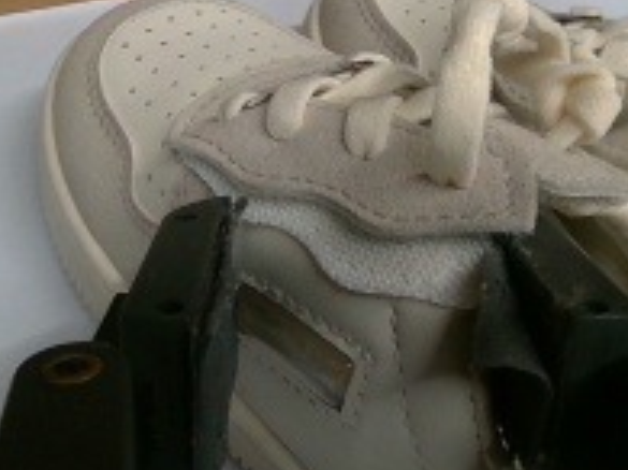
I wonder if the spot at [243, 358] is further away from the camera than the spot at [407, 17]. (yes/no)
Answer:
No.
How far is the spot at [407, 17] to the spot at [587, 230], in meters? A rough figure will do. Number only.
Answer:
0.09
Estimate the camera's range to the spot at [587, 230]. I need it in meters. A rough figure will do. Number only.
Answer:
0.10
